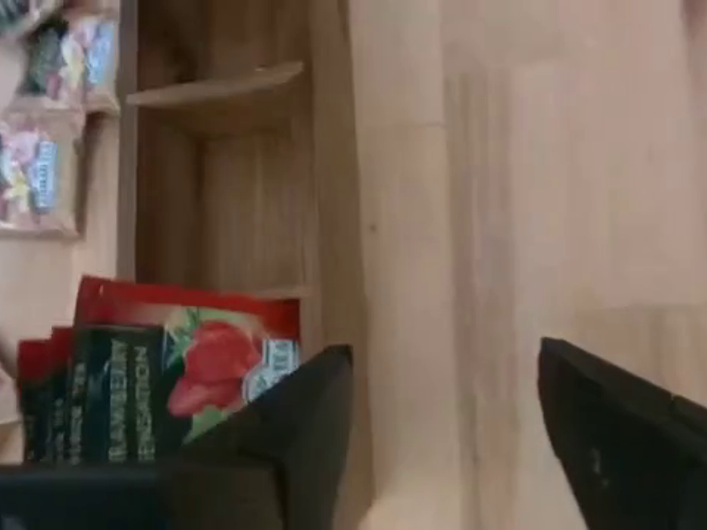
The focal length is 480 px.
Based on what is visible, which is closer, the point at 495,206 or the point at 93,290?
the point at 93,290

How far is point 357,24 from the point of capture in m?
0.213

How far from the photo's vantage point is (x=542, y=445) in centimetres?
17.0

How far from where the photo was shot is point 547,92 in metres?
0.184

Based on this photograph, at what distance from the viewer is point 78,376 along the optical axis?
15.0cm

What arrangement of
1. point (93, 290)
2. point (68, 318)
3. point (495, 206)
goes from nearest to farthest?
point (93, 290), point (495, 206), point (68, 318)

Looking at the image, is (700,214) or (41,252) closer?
(700,214)

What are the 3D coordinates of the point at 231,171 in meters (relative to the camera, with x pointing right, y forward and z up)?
(-0.054, 0.220, 0.042)

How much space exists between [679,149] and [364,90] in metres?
0.128

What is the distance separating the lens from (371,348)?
194 mm

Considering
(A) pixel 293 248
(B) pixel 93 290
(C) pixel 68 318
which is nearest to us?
(B) pixel 93 290

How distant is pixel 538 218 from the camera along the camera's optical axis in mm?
180

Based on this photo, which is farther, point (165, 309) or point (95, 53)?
point (95, 53)

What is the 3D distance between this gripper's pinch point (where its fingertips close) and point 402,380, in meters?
0.085

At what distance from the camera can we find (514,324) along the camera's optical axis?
0.585 feet

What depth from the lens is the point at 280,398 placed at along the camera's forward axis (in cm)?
7.7

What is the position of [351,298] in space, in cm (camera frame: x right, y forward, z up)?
(0.0, 19.0, -1.3)

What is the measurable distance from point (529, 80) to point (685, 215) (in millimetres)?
79

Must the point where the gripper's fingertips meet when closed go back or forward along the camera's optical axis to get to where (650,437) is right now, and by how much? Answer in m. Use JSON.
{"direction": "back", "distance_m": 0.047}

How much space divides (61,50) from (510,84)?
0.725 feet

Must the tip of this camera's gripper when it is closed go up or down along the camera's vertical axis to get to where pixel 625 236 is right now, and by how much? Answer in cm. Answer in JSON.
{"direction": "up", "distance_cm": 3.1}

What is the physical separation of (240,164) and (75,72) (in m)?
0.102

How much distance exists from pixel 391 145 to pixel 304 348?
3.72 inches

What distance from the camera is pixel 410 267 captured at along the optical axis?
193 mm

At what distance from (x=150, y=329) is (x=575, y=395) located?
127mm

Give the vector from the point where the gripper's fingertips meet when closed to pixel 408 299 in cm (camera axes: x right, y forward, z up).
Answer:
(0.2, 8.4, 0.6)

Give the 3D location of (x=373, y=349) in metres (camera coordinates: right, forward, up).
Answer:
(0.008, 0.194, -0.034)
